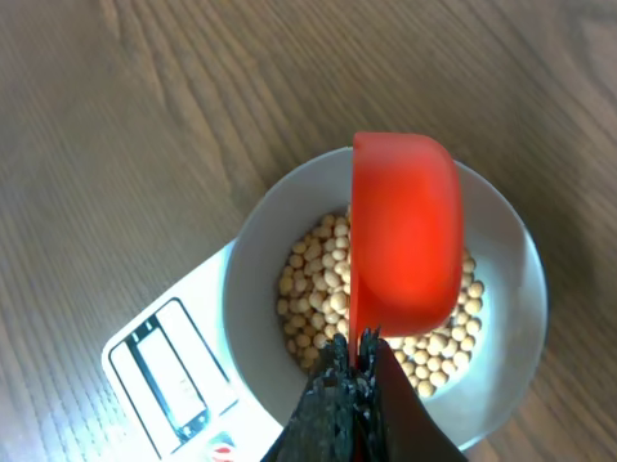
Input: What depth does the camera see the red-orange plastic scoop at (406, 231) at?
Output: Approx. 4.1 inches
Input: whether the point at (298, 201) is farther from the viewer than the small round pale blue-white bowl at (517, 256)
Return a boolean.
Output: True
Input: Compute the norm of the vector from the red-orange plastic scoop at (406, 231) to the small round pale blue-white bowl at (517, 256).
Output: Approx. 2.9 inches
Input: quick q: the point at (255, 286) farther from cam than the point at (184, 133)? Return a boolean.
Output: False
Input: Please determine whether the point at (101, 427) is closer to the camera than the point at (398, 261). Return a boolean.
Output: False
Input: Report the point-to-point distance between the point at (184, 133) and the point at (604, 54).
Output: Approx. 10.8 inches
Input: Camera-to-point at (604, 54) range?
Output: Approx. 9.5 inches
